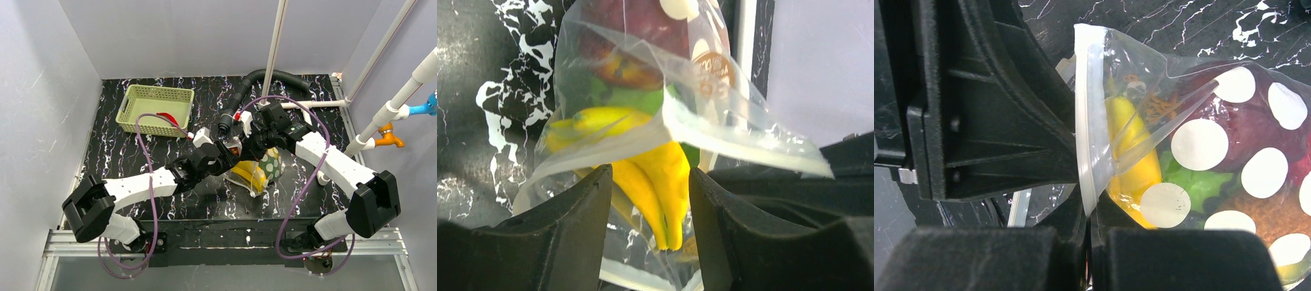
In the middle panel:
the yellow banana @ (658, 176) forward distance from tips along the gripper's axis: 4.0 cm.
